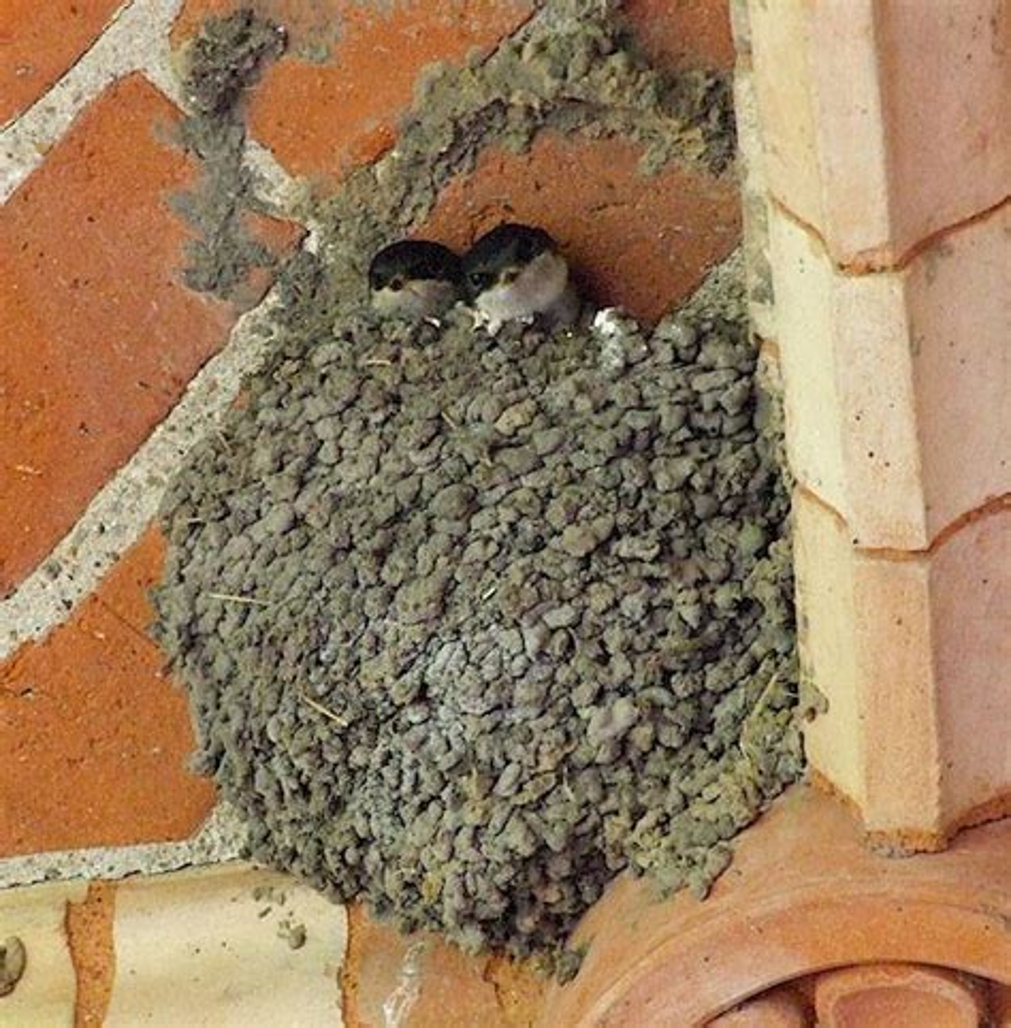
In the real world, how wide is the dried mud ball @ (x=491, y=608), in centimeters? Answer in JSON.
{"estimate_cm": 17.2}

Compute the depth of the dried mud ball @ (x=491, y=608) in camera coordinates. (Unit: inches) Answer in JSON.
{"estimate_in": 33.1}

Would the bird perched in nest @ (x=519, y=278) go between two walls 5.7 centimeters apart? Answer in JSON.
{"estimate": true}

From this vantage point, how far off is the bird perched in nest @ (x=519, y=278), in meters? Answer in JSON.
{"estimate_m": 0.860}

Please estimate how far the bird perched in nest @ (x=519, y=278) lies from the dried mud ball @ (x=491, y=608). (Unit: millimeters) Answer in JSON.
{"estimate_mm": 88}

